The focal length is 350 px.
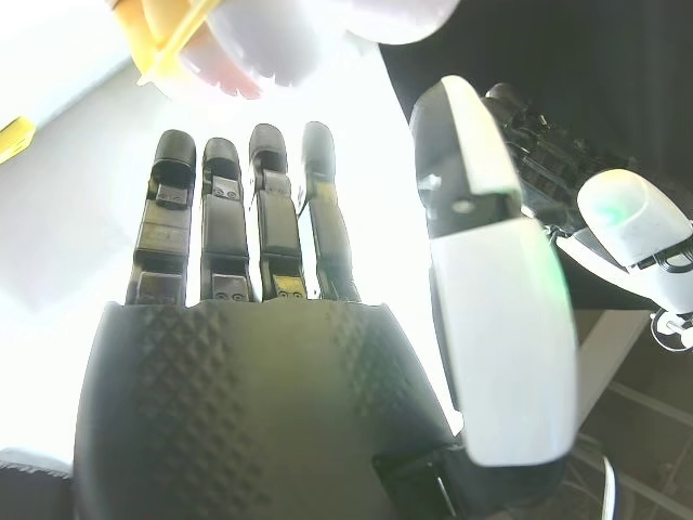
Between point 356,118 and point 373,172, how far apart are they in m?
0.07

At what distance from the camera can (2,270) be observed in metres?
0.29

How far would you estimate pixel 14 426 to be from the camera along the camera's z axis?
12.59 inches

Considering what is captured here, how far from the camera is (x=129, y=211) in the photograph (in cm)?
32.9

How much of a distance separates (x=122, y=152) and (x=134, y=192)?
1.49 inches

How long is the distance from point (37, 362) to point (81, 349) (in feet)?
0.13

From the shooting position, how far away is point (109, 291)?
0.34m

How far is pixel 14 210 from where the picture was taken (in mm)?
288

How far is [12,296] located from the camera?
29.9 centimetres

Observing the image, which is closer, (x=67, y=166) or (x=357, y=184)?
(x=67, y=166)

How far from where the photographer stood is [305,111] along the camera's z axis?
1.235ft

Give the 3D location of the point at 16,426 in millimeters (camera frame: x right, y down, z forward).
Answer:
(-330, 154, 321)

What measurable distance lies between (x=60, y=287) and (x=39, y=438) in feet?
0.53

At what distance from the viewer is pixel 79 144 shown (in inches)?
11.85

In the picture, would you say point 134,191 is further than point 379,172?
No

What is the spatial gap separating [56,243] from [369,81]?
1.196 ft

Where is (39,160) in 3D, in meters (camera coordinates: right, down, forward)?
(-0.275, -0.097, 0.290)

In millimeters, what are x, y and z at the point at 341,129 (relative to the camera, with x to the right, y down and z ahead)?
(-10, -163, 396)

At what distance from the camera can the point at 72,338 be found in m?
0.33

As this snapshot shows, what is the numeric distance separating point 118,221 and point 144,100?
0.12m

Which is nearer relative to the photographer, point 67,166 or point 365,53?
point 67,166
